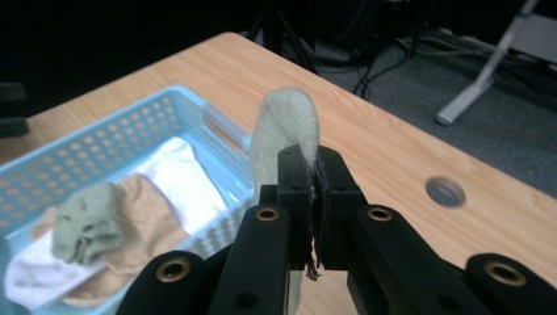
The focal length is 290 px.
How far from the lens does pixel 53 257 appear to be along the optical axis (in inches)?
11.57

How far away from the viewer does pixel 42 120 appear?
46.9 cm

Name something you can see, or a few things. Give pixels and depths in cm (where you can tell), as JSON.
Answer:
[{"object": "green sock", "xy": [283, 124]}, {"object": "basket", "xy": [107, 121], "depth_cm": 34.7}]

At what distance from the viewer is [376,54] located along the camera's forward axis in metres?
1.688

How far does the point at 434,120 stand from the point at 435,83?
315mm

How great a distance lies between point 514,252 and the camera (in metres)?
0.319

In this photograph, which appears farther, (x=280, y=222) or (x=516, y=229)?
(x=516, y=229)

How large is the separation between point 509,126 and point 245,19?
4.517 feet

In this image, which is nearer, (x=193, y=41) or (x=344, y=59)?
(x=193, y=41)

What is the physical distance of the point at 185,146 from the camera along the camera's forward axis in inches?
15.99

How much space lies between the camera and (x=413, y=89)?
4.984 ft

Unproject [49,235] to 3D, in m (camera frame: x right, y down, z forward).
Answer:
(-0.246, 0.085, 0.305)

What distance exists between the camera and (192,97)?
372 millimetres

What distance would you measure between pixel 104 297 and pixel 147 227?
75 mm

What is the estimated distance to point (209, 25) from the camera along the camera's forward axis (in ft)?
3.911

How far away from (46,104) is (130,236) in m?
0.660

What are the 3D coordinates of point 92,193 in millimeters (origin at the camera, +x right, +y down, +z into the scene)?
(-203, 40, 310)
